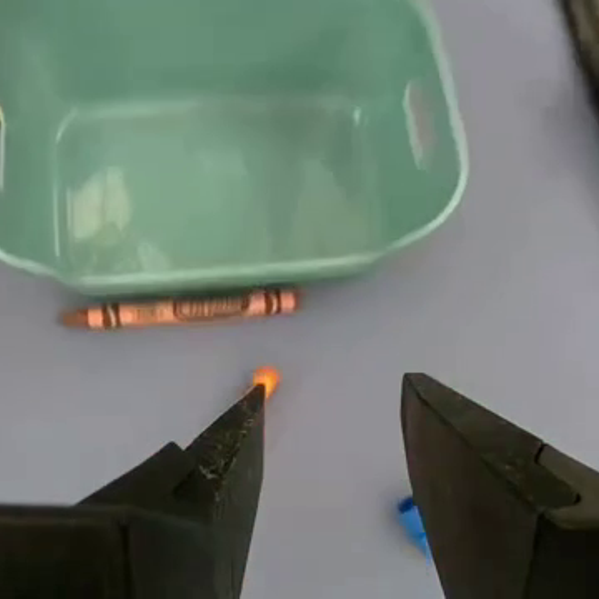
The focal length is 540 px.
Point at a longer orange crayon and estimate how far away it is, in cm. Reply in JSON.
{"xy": [178, 311], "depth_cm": 20.4}
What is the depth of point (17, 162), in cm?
19.1
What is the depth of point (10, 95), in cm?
18.7
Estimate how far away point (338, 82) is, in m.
0.228
